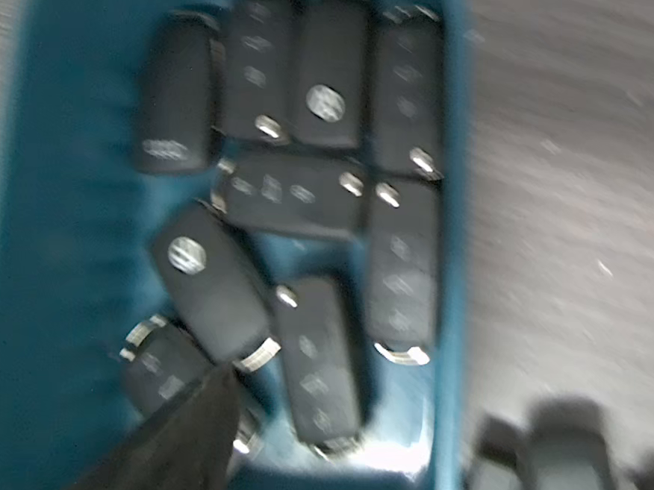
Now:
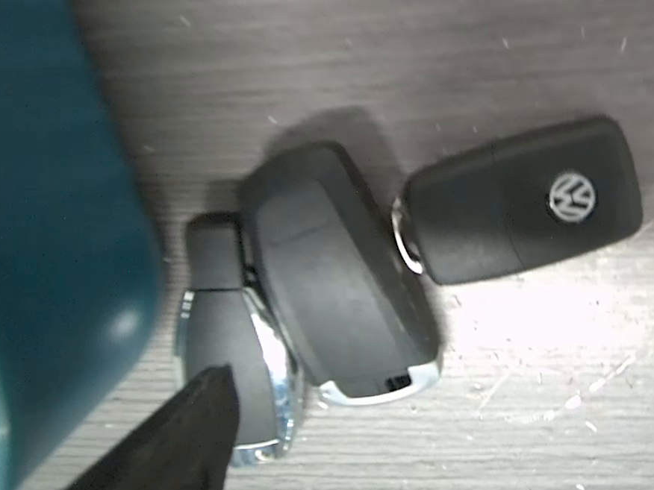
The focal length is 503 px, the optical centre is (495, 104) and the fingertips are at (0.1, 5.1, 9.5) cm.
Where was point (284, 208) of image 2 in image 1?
[562, 478]
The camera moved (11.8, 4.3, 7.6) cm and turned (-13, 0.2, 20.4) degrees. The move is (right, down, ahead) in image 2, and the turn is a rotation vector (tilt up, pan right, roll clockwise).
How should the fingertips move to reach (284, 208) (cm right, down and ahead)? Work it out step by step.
Same point in image 1: (562, 478)
Lens distortion: small
Without the rotation = (562, 478) rotated by (13, -0.2, -20.4) degrees = (645, 287)
Parallax in x = 645 − 284 = 361 px
Pixels from centre = 645 − 495 = 150 px
Depth = (focal length × move right − pixels from centre × move ahead) ÷ parallax = (503 × 11.8 − 150 × 7.6) ÷ 361 = (5935.4 − 1140) ÷ 361 = 4795.4 ÷ 361 = 13.3 cm
Right of the camera ≈ -5.6 cm
Down from the camera ≈ 2.6 cm
From the fingertips = (right, down, depth) − fingertips = (-5.6, 2.6, 13.3) − (0.1, 5.1, 9.5) = (-5.7, -2.5, 3.8) cm
If I closed now, would that point be between the fingertips? no
